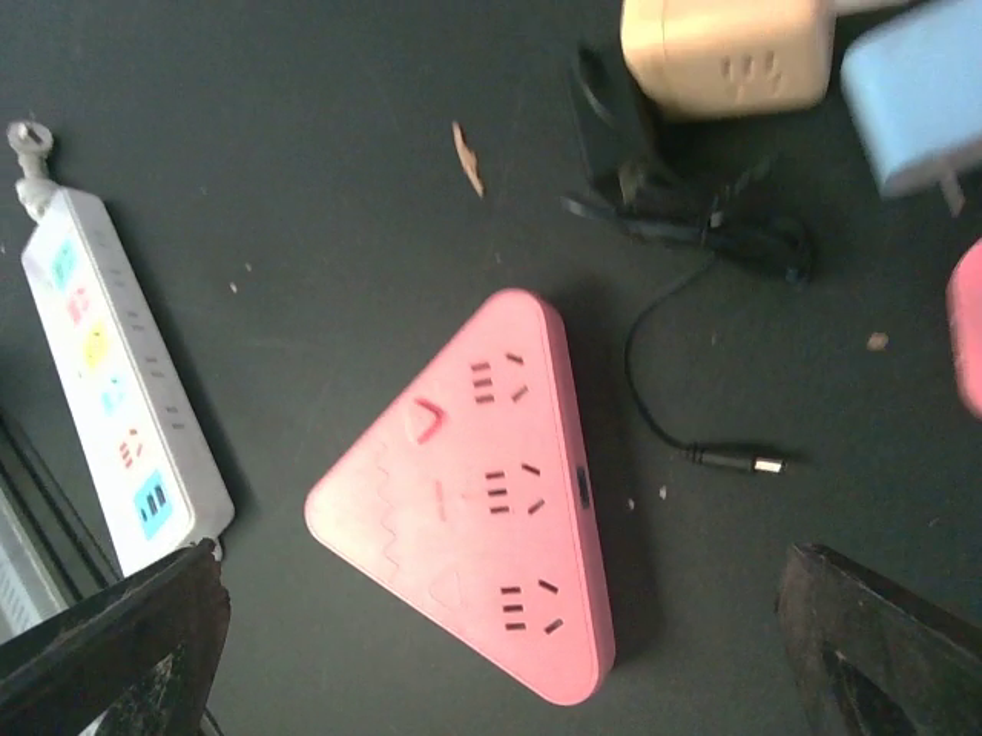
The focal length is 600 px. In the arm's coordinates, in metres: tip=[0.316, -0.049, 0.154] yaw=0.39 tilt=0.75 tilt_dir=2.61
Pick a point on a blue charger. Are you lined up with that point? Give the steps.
Blue charger: at (912, 72)
Spot straight below the gripper: (692, 500)
Error right in the picture ≈ 0.072 m
Error up in the picture ≈ 0.125 m
Picture right, in the arm's axes = (cos(yaw), sin(yaw)) = (cos(0.39), sin(0.39)) = (0.925, 0.380)
Picture up, in the arm's axes = (-sin(yaw), cos(yaw)) = (-0.380, 0.925)
Move = error right · picture right + error up · picture up = 0.072 · (0.925, 0.380) + 0.125 · (-0.380, 0.925) = (0.019, 0.143) m
Target = tip + move = (0.316, -0.049) + (0.019, 0.143) = (0.335, 0.094) m
Distance to move = √(0.019² + 0.143²) = 0.144 m
Lined up (within 0.02 m)? 0.144 ≥ 0.02, so no
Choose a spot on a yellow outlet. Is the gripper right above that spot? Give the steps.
Yellow outlet: at (97, 341)
Spot straight below the gripper: (692, 500)
Error right in the picture ≈ -0.376 m
Error up in the picture ≈ 0.088 m
Picture right, in the arm's axes = (cos(yaw), sin(yaw)) = (cos(0.39), sin(0.39)) = (0.925, 0.380)
Picture up, in the arm's axes = (-sin(yaw), cos(yaw)) = (-0.380, 0.925)
Move = error right · picture right + error up · picture up = -0.376 · (0.925, 0.380) + 0.088 · (-0.380, 0.925) = (-0.381, -0.061) m
Target = tip + move = (0.316, -0.049) + (-0.381, -0.061) = (-0.065, -0.110) m
Distance to move = √((-0.381)² + (-0.061)²) = 0.386 m
Lined up (within 0.02 m)? 0.386 ≥ 0.02, so no
